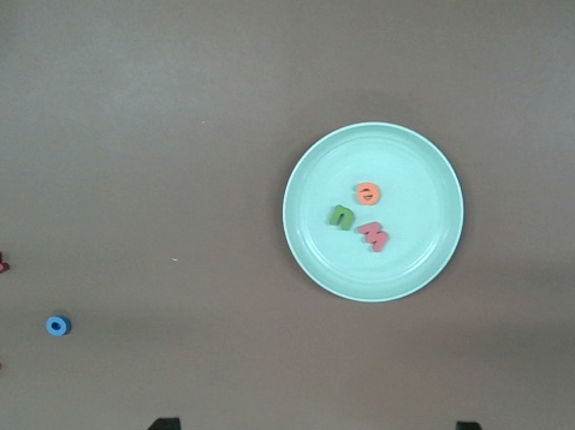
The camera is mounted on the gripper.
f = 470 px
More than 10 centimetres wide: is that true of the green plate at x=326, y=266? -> yes
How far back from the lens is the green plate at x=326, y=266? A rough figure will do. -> roughly 54 centimetres
